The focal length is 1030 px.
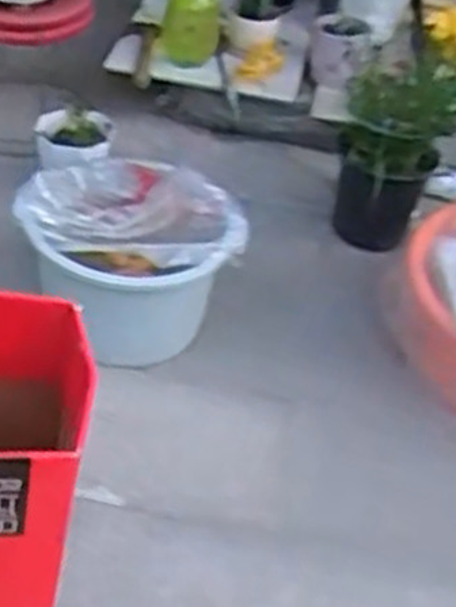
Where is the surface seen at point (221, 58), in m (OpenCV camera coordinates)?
(-0.015, -0.572, 2.383)

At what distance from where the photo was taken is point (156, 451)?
1.74 meters

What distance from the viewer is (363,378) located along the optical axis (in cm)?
189.9

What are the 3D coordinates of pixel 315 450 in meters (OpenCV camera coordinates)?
(0.146, 0.247, 1.783)

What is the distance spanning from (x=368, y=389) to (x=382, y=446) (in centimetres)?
12.5

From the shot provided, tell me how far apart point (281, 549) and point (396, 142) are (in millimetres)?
884

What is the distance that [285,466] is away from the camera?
5.777ft

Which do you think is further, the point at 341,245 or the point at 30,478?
the point at 341,245

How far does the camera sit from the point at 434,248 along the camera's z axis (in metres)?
1.81

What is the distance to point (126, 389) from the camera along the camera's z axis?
1824 millimetres

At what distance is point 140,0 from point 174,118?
402 millimetres

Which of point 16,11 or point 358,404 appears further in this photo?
point 16,11

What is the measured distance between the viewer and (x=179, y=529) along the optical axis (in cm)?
162.3

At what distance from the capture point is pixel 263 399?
186.1 centimetres

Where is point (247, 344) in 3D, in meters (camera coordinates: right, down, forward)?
(0.035, 0.076, 1.955)

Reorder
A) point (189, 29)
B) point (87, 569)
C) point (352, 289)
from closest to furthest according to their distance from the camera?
point (87, 569), point (352, 289), point (189, 29)

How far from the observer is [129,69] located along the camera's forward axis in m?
2.40

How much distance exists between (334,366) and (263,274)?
28.0 centimetres

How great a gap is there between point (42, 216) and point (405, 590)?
0.85 metres

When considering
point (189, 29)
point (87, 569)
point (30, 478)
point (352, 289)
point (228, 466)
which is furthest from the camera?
point (189, 29)

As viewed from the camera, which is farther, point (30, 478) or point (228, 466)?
point (228, 466)

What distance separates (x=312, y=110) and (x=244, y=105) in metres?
0.17

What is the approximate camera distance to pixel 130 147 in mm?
2539
